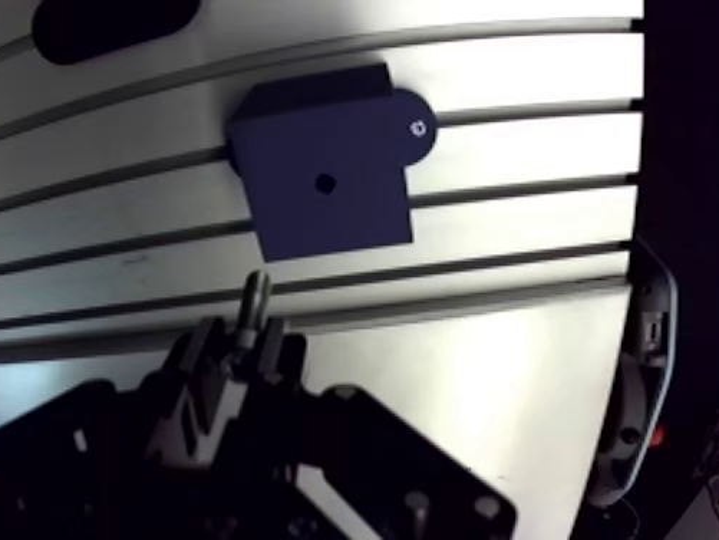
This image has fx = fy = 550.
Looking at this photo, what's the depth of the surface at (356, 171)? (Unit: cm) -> about 24.6 cm
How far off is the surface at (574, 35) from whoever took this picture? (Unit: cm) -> about 27.4 cm
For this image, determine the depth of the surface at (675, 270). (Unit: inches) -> about 59.8 in
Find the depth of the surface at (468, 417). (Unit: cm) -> about 42.4 cm
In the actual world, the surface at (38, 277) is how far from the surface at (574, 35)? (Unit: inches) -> about 15.5 in
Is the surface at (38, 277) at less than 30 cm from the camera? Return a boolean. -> false
